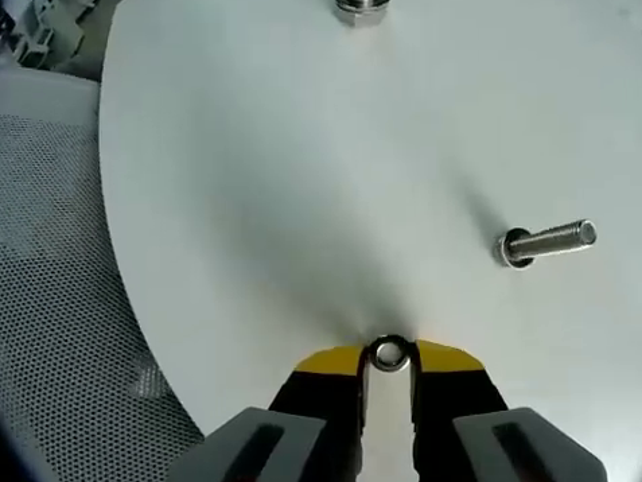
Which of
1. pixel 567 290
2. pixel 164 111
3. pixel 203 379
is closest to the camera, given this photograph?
pixel 567 290

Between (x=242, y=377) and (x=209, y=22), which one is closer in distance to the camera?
(x=242, y=377)

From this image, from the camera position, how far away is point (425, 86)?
0.13m

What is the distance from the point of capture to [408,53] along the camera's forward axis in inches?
5.44

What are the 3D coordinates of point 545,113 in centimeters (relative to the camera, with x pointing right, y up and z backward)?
(13.3, 7.7, -12.0)

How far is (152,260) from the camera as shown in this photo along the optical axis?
0.15 meters

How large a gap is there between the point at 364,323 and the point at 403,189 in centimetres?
6.6

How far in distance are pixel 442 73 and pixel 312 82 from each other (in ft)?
0.25

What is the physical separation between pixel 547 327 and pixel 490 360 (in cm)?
3.7

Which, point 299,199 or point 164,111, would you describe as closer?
point 299,199

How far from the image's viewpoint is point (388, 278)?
0.13 m

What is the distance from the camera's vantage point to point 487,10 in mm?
133

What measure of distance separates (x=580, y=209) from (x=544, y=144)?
0.146ft

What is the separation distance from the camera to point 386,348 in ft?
0.40

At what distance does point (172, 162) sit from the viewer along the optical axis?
156 millimetres

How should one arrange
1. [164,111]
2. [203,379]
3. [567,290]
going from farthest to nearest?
[164,111] > [203,379] > [567,290]

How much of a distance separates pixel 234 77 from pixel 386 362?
0.18m

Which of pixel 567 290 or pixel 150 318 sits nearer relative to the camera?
pixel 567 290

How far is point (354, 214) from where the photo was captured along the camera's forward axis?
133 millimetres

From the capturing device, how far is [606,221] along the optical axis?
106mm

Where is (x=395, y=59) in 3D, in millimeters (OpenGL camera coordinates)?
(40, 107, -139)

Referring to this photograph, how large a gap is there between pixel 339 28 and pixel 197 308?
189 mm

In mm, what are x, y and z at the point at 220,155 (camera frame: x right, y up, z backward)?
(-59, 46, -149)
